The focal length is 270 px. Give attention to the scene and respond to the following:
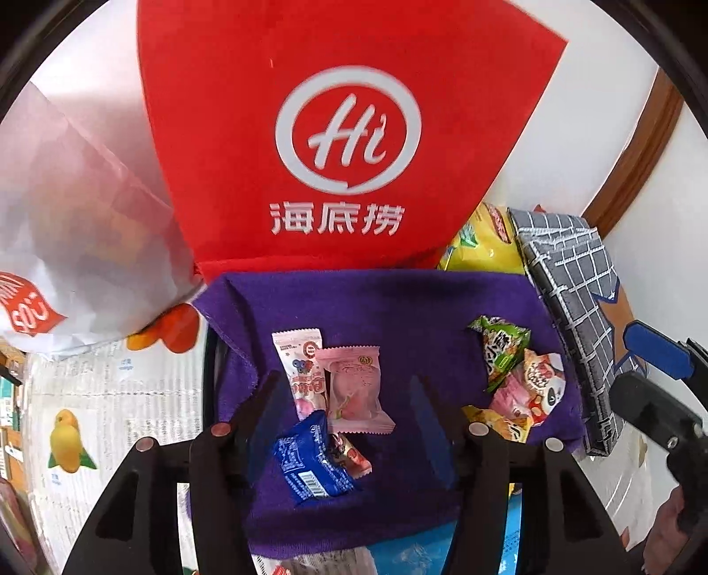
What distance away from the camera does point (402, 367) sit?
22.6 centimetres

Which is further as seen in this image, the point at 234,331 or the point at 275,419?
the point at 234,331

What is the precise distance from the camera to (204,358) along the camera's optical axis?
17.3 cm

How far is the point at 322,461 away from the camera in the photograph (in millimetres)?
147

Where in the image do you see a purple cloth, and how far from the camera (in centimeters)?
(398, 310), 25.1 centimeters

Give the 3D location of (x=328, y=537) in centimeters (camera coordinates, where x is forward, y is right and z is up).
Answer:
(12.6, -1.3, -14.6)

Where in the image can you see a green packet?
[502,350]

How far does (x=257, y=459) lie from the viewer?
2.87 inches

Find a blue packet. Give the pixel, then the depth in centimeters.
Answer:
(310,469), 14.9 centimeters

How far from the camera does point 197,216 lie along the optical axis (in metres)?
0.156

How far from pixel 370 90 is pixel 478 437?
159mm

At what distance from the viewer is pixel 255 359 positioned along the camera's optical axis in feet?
0.661

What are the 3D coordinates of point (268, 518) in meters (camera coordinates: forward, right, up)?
(0.141, -0.056, -0.147)

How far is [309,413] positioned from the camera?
0.172 m

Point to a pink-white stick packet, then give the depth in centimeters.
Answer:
[299, 358], 20.1 centimeters

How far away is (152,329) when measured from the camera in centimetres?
20.6

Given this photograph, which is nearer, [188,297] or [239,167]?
[239,167]

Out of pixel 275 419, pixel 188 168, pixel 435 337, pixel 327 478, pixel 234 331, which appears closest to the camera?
pixel 275 419

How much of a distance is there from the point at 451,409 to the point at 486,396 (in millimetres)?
170

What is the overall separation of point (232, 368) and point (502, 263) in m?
0.301

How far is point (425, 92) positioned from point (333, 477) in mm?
230

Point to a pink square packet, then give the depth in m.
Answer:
[356,389], 0.184 m
